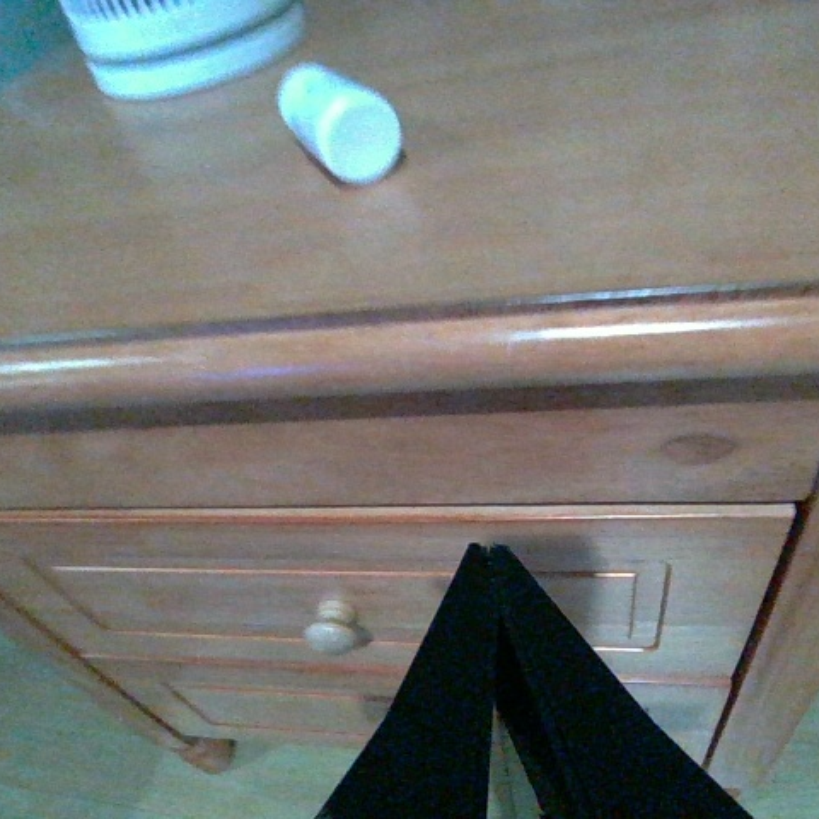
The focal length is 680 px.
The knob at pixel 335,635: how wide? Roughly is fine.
0.02 meters
